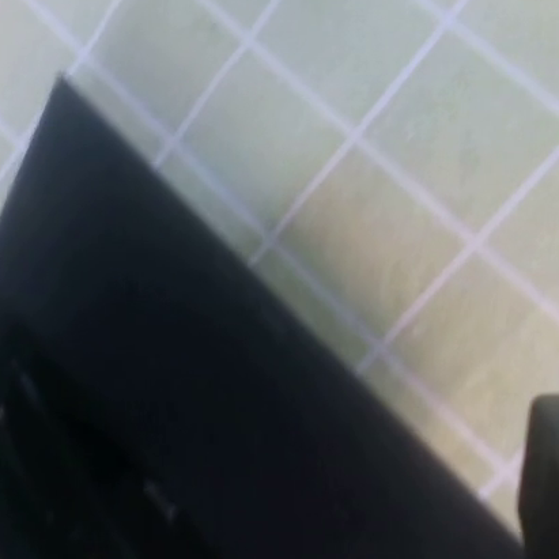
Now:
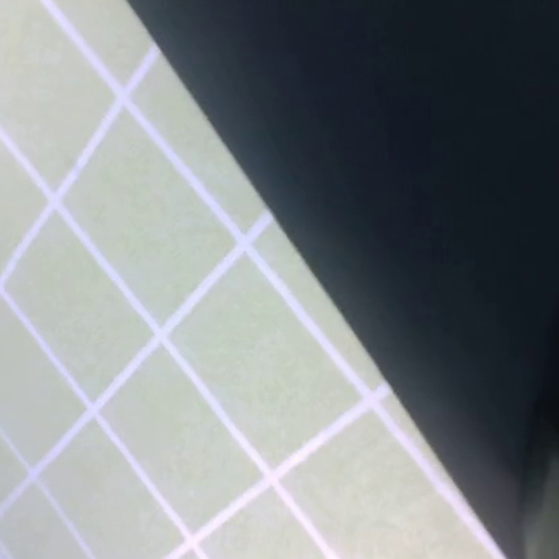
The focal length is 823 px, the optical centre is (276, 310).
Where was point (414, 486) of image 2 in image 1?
out of view
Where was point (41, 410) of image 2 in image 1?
out of view
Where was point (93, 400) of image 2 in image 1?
out of view
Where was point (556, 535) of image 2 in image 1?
on the gripper
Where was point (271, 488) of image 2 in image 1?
out of view
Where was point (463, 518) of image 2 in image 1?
out of view
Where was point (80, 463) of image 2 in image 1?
out of view
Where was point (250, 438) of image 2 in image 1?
out of view
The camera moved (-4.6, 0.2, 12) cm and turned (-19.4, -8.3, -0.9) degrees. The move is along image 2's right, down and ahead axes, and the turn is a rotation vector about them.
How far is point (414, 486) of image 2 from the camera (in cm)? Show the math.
In image 1: out of view, so can't triangulate
Depth by eye ~ 18.8 cm
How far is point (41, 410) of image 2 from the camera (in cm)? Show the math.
In image 1: out of view, so can't triangulate
Depth by eye ~ 25.3 cm
